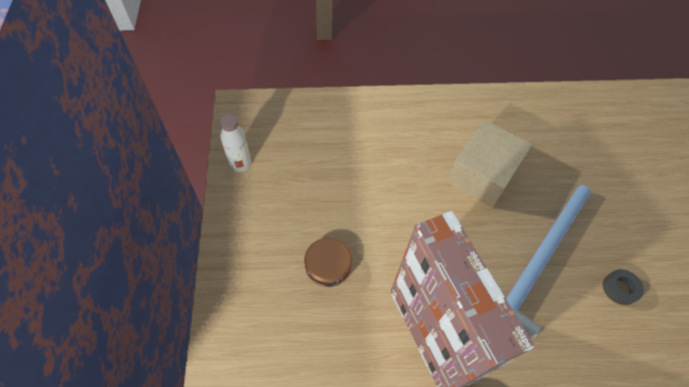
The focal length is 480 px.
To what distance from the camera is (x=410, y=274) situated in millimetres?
711

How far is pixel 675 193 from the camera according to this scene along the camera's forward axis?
98.3 centimetres

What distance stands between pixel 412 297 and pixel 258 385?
288 mm

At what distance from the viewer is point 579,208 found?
93.3 cm

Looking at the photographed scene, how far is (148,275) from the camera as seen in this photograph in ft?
3.450

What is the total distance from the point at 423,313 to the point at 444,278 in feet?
0.480

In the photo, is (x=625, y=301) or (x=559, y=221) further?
(x=559, y=221)

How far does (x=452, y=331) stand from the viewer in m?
0.627

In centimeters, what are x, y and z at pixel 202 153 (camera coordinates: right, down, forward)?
(-59.3, -16.8, 197.4)

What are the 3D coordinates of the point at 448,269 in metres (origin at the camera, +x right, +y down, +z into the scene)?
(0.127, 0.094, 0.593)

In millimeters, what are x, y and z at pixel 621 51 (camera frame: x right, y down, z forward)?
(1309, -674, 2349)

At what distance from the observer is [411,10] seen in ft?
8.044

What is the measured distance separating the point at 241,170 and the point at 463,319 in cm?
55.9

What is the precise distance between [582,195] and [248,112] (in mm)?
700

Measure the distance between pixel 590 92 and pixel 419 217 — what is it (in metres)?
0.521

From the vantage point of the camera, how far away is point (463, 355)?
2.032 ft

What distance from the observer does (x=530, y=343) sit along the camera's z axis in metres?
0.552

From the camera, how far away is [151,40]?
229.3 cm

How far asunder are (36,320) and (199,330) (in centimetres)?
25.6
